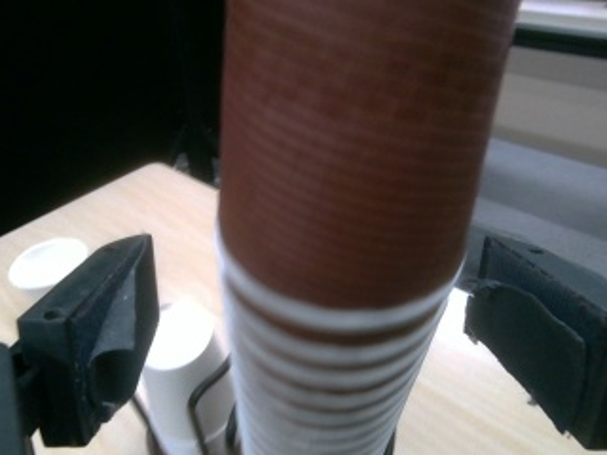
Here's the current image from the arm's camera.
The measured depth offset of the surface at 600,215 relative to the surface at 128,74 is 534 millimeters.
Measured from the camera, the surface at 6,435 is 45 millimeters away.
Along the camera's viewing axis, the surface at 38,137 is 992 millimeters out.
